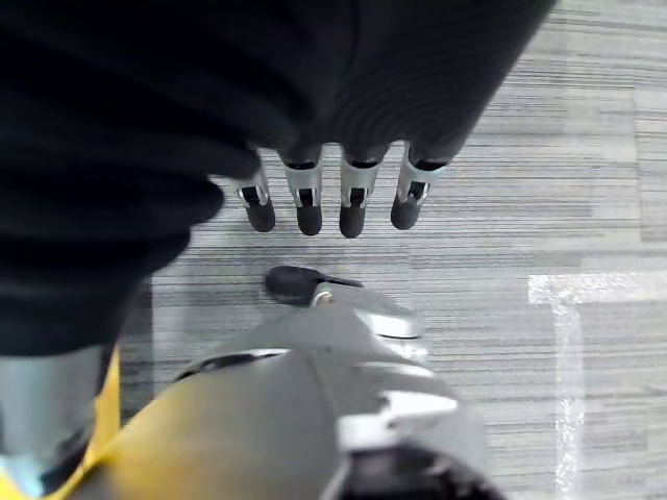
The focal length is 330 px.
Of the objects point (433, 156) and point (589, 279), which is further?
point (589, 279)

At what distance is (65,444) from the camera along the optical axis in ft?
0.349

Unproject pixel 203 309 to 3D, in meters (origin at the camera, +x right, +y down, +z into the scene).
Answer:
(-0.182, 0.069, 0.529)

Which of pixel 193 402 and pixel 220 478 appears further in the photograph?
pixel 193 402

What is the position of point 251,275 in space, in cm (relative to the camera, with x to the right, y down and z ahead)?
(-10.5, 1.4, 52.4)

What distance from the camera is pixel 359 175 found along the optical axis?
14.5 cm

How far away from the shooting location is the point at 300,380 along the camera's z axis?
0.117 metres

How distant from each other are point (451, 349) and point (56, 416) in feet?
1.884

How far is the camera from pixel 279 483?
0.085 meters

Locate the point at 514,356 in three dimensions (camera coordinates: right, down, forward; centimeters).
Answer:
(34.2, 15.7, 57.7)

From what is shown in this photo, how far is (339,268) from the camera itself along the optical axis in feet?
1.821

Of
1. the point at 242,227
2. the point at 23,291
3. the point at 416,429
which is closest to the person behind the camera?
the point at 23,291

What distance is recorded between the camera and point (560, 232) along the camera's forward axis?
584 millimetres

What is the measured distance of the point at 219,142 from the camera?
2.55 inches

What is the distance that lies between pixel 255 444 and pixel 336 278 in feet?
1.516

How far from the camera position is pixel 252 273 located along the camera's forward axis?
52.4 centimetres

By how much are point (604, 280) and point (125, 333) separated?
823 millimetres

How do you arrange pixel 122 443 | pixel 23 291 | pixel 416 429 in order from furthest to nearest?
pixel 416 429
pixel 122 443
pixel 23 291

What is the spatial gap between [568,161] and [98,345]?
736mm

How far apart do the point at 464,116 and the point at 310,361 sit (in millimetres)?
98

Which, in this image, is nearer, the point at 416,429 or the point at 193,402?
the point at 193,402

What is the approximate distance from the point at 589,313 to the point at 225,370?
0.690 metres

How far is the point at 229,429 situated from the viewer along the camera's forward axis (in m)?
0.097
